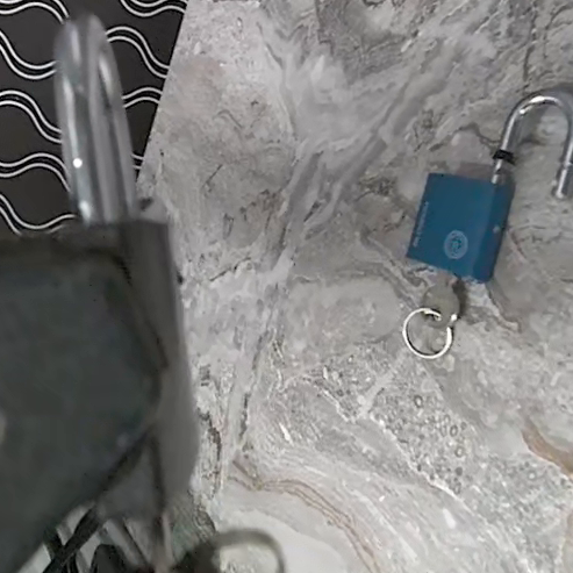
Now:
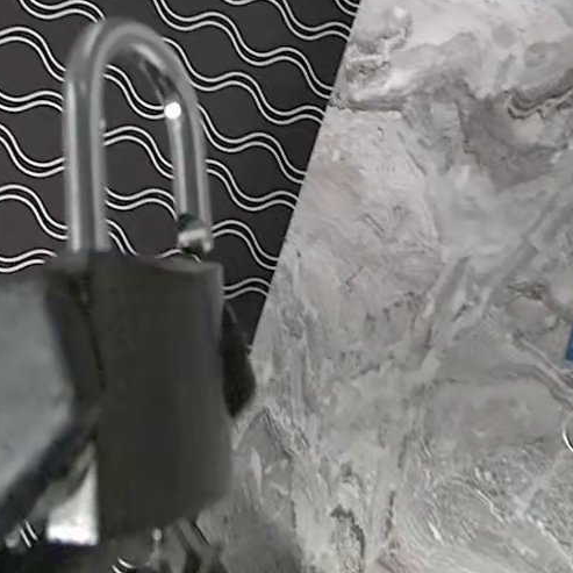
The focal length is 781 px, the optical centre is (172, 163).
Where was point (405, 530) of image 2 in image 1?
[257, 431]
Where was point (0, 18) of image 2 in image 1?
out of view
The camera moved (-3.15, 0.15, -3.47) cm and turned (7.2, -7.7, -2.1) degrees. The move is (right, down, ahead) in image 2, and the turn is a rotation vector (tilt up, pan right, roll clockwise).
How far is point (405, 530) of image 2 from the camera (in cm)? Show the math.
In image 1: (257, 431)
Lens distortion: small, but non-square pixels can throw off triangulation
Depth ≈ 40.5 cm
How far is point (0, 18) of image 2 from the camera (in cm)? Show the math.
In image 1: out of view, so can't triangulate
Depth ≈ 67.6 cm
